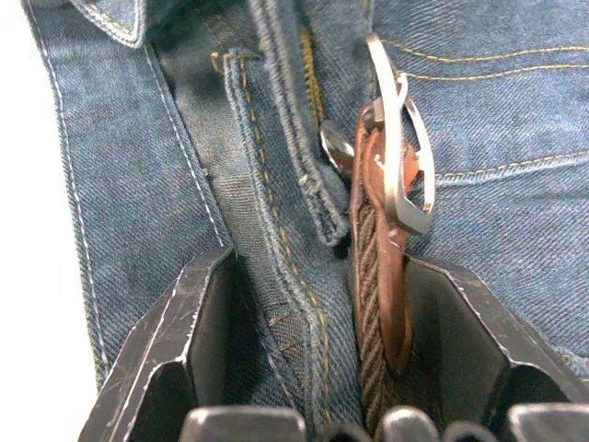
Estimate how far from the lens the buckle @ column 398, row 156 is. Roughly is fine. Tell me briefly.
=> It's roughly 9 cm from the lens.
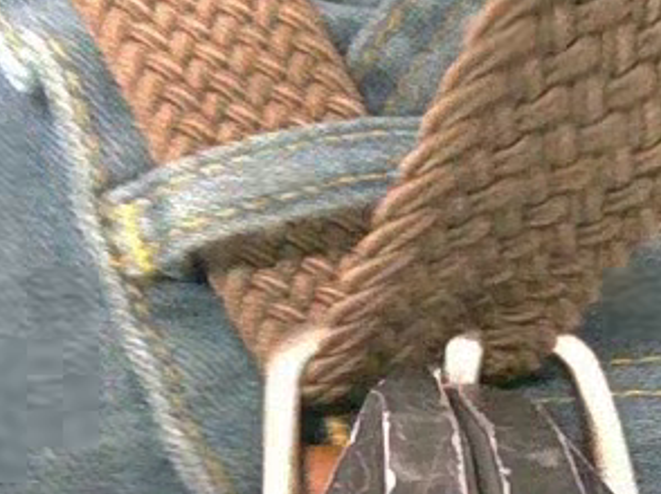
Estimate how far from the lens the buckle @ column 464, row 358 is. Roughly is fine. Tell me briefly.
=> It's roughly 9 cm from the lens.
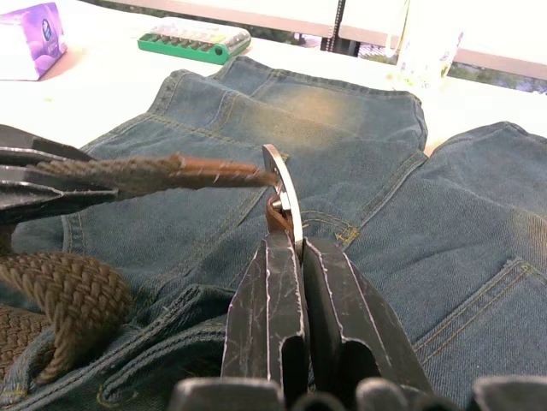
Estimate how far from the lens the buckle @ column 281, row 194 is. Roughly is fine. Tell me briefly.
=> It's roughly 11 cm from the lens.
